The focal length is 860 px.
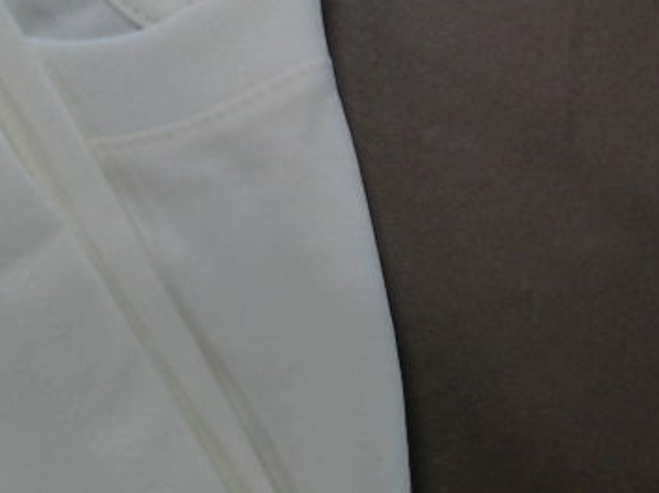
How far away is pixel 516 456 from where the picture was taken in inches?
6.12

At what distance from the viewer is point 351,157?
165mm

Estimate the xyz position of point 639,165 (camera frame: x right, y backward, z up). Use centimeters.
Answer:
(5.6, -16.0, 1.4)

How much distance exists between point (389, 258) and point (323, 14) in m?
0.05

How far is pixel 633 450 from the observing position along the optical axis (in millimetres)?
153

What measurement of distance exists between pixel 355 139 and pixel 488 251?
0.03 meters

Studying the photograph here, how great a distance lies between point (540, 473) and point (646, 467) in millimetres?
18

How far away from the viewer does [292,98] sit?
0.549 feet

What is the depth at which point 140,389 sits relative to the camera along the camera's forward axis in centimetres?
16.3

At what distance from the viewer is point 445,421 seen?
15.8 centimetres

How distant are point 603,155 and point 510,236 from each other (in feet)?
0.07

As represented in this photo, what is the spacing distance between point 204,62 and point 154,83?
0.43 inches

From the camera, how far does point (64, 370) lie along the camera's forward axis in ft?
0.55

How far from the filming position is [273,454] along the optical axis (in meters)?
0.16

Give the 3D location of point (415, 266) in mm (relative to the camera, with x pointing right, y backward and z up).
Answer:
(16, -163, -4)

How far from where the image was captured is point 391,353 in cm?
15.8

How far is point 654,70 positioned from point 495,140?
0.100ft

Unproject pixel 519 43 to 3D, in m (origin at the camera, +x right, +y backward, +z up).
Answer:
(0.035, -0.166, 0.038)
